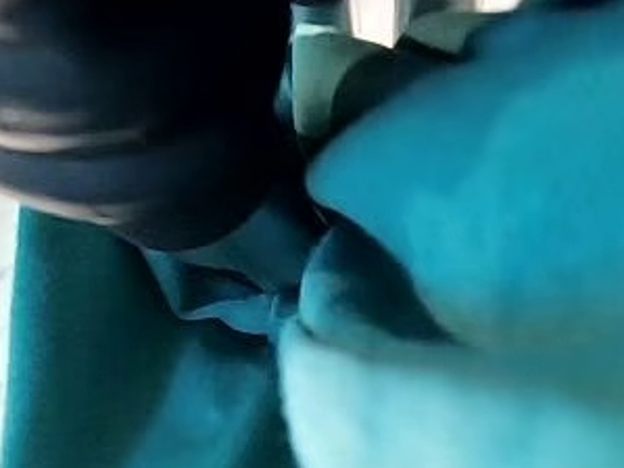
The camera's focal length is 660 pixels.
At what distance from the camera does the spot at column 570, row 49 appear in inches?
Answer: 2.7 inches
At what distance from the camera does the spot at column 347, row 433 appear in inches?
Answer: 2.8 inches
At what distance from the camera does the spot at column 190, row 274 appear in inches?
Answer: 3.9 inches
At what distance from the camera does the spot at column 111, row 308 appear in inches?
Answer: 3.9 inches
